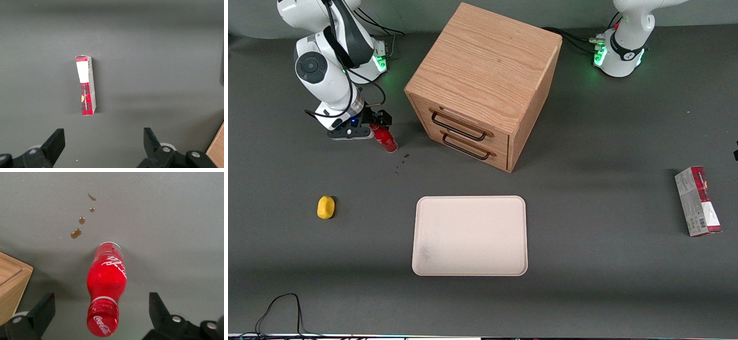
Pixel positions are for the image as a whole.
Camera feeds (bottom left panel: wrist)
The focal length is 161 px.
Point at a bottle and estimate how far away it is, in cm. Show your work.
Pixel: (107, 282)
Opposite edges: (88, 289), (124, 289)
Size in pixels = 124 − 88 = 36 px
Actual size ≈ 4.3 cm
Depth = focal length × actual size ÷ size in pixels = 161 × 4.3 ÷ 36 = 19.2 cm
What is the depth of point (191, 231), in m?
0.306
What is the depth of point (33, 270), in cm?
32.2
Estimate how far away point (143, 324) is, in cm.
35.4
